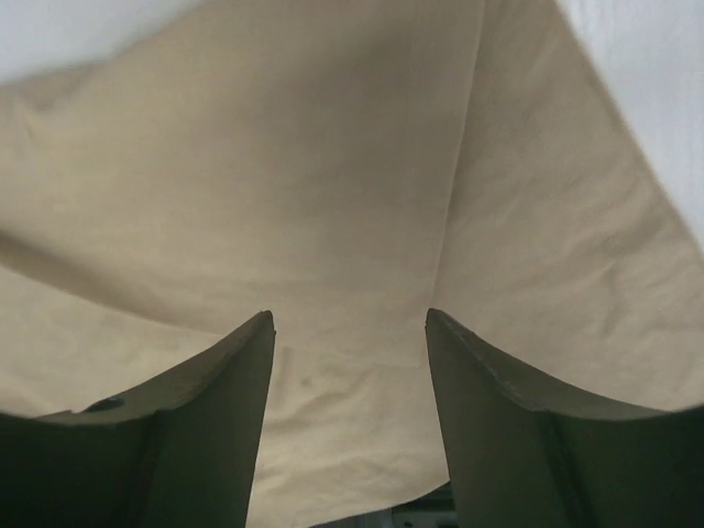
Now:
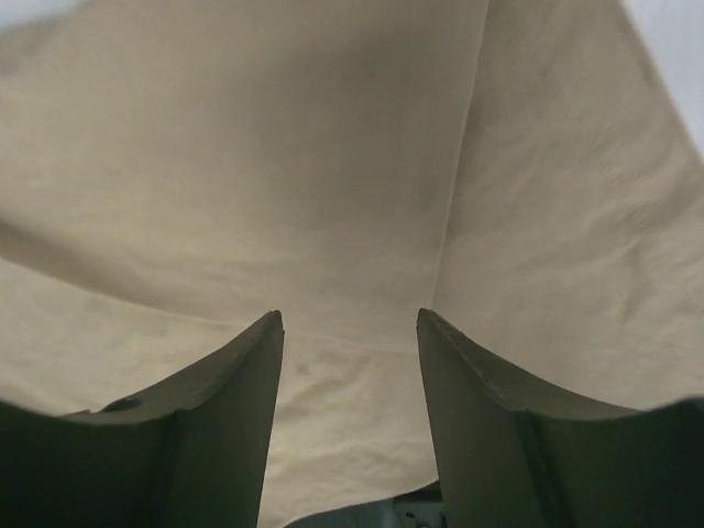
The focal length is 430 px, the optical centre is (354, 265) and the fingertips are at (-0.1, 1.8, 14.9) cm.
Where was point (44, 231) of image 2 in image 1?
[66, 252]
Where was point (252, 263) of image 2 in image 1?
[260, 280]
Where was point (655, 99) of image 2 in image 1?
[622, 142]
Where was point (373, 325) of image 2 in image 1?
[373, 339]
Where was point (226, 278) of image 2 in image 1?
[235, 296]
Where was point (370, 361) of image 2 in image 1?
[371, 374]
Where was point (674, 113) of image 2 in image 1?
[640, 154]
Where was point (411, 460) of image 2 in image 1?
[410, 471]
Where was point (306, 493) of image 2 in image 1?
[307, 504]
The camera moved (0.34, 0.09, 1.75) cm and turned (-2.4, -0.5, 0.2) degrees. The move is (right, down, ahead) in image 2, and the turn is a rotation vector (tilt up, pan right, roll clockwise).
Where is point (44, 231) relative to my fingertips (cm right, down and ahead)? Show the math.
Same point in image 1: (66, 252)
Lens distortion: small
Without the rotation = (66, 252) rotated by (2.4, 0.5, -0.2) degrees = (71, 235)
Shift in x = 71 - 44 = 27 px
Pixels from centre = 71 - 354 = -283 px
Depth = (focal length * move right - pixels from centre * move ahead) / shift = (430 * 0.34 - (-283) * 1.75) / 27 = (146.2 - (-495.25)) / 27 = 641.45 / 27 = 23.8 cm
Right of the camera ~ -17.4 cm
Down from the camera ~ -1.8 cm
From the fingertips = (right, down, depth) - fingertips = (-17.4, -1.8, 23.8) - (-0.1, 1.8, 14.9) = (-17.3, -3.6, 8.9) cm
Between the fingers? no
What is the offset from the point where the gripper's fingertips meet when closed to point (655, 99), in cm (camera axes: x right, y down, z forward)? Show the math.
Same point in image 1: (622, 142)
Lens distortion: small
Without the rotation = (622, 142) rotated by (2.4, 0.5, -0.2) degrees = (630, 121)
Shift in x = 630 - 655 = -25 px
Pixels from centre = 630 - 354 = 276 px
Depth = (focal length * move right - pixels from centre * move ahead) / shift = (430 * 0.34 - 276 * 1.75) / (-25) = (146.2 - 483) / (-25) = -336.8 / (-25) = 13.5 cm
Right of the camera = (x - centre x) * depth / focal length = (655 - 354) * 13.5 / 430 = 9.4 cm
Down from the camera = (y - centre y) * depth / focal length = (99 - 265) * 13.5 / 430 = -5.2 cm
From the fingertips = (right, down, depth) - fingertips = (9.4, -5.2, 13.5) - (-0.1, 1.8, 14.9) = (9.5, -7.0, -1.4) cm
Between the fingers? no
